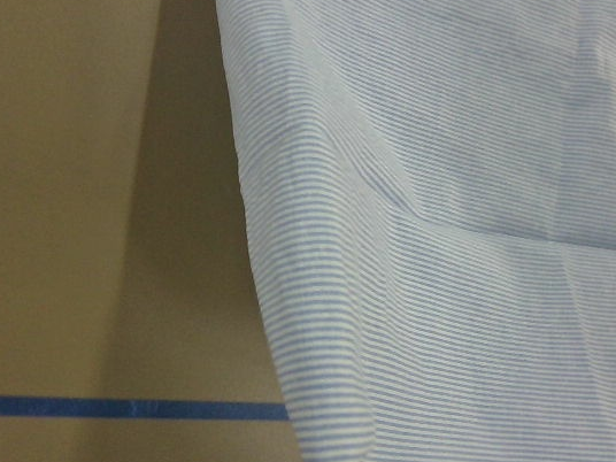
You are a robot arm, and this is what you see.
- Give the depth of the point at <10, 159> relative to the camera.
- It's 23.3 cm away.
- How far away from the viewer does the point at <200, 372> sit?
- The depth is 26.5 cm.
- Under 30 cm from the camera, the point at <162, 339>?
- Yep.
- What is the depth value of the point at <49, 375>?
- I'd say 24.4 cm.
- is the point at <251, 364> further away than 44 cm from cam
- Nope.
